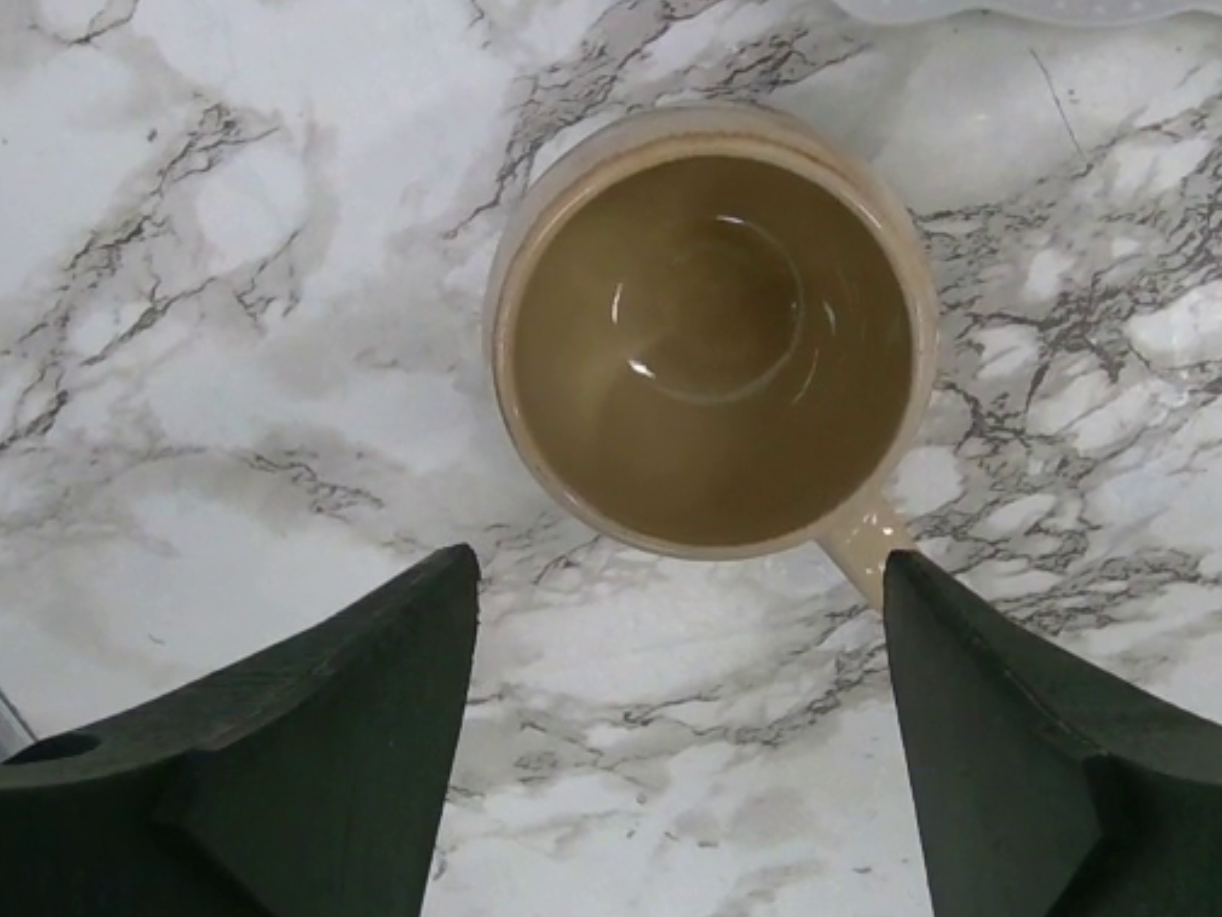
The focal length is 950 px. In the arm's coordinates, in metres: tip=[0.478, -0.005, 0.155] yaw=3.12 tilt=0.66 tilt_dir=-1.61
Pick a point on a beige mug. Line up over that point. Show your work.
Beige mug: at (707, 332)
Spot straight below the gripper: (690, 439)
Error right in the image ≈ 0.004 m
Error up in the image ≈ 0.026 m
Image right, in the arm's axes = (cos(yaw), sin(yaw)) = (cos(3.12), sin(3.12)) = (-1.000, 0.022)
Image up, in the arm's axes = (-sin(yaw), cos(yaw)) = (-0.022, -1.000)
Move = error right × image right + error up × image up = 0.004 × (-1.000, 0.022) + 0.026 × (-0.022, -1.000) = (-0.005, -0.026) m
Target = tip + move = (0.478, -0.005) + (-0.005, -0.026) = (0.473, -0.031) m
Length of the move = √((-0.005)² + (-0.026)²) = 0.026 m
Lined up before moving (within 0.02 m)? 0.026 ≥ 0.02, so no
